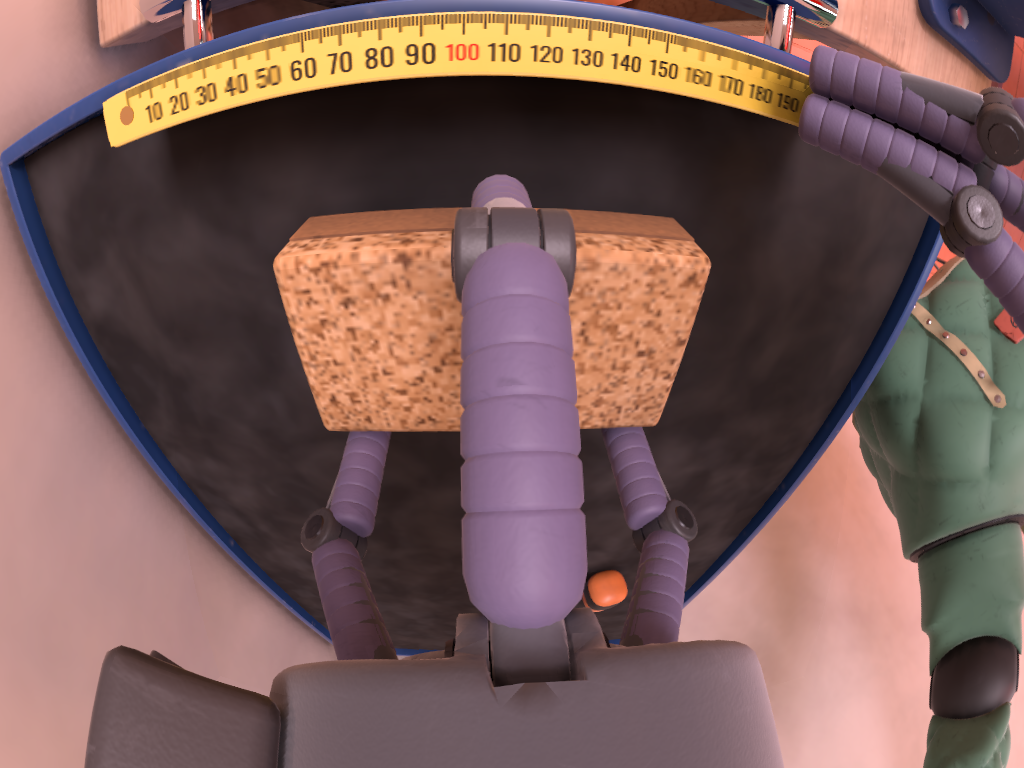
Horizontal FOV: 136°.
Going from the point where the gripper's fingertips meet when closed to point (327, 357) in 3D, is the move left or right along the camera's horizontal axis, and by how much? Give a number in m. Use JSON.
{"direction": "left", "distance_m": 0.046}

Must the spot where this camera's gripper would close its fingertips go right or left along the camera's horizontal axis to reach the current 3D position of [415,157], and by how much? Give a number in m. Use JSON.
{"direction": "left", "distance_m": 0.027}

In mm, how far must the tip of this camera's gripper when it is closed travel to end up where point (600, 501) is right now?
173

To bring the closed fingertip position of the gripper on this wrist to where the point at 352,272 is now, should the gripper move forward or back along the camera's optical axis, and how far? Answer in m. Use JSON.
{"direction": "back", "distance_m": 0.037}

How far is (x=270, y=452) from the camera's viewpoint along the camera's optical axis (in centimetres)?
22.1

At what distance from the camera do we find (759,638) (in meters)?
0.565

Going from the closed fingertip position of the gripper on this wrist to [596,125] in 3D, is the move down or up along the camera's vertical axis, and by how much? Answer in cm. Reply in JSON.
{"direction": "up", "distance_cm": 7.8}

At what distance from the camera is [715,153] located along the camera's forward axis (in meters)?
0.127

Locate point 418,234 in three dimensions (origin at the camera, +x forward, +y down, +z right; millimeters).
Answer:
(98, -36, -22)

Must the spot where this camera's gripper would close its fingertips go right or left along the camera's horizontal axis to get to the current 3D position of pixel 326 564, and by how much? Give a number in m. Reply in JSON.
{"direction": "left", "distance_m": 0.044}

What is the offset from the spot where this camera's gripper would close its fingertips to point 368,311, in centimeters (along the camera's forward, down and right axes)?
(-2.9, -1.2, -3.1)

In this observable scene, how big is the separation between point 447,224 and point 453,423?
59mm

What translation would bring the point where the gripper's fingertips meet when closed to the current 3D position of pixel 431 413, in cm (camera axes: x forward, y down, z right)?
(-0.4, 1.5, -1.9)

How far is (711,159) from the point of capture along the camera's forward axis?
12.9cm

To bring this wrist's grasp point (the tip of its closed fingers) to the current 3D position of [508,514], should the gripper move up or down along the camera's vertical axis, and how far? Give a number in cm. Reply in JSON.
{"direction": "down", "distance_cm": 1.9}

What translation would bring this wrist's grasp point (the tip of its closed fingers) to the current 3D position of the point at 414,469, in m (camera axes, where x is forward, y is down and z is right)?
(0.105, 0.054, -0.050)

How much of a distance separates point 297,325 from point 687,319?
0.103 m

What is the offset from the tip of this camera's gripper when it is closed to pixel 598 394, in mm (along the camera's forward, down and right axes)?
(-6, 9, 30)

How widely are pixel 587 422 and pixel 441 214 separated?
7.5 centimetres

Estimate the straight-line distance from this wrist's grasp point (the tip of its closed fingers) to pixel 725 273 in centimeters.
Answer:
10.6
